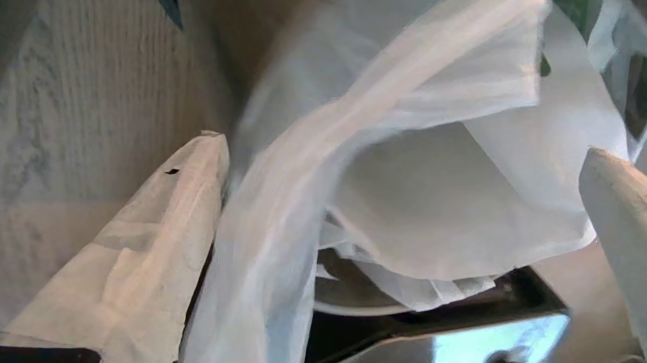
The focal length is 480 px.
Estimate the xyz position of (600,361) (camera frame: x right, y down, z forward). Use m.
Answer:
(0.929, 0.604, 1.535)

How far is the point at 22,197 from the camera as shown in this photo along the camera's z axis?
1.600 ft

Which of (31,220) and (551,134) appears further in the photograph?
(31,220)

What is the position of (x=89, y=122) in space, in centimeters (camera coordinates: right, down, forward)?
(-21.8, -5.5, 46.7)

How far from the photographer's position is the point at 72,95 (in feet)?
1.47

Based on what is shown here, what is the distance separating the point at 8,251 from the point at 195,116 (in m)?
0.24

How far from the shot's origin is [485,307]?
1.482 feet

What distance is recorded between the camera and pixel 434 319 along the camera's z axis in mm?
420

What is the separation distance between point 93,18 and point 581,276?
3.474ft

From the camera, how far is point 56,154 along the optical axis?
0.47 m

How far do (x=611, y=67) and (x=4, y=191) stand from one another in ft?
1.69

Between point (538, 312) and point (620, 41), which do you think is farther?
point (538, 312)

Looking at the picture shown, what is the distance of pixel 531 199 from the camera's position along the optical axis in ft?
0.75

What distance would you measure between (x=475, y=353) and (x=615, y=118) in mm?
324

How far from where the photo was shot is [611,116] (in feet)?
0.70

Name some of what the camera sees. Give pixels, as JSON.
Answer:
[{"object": "bag", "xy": [419, 132]}]

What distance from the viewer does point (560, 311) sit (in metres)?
0.48

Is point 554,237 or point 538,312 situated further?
point 538,312
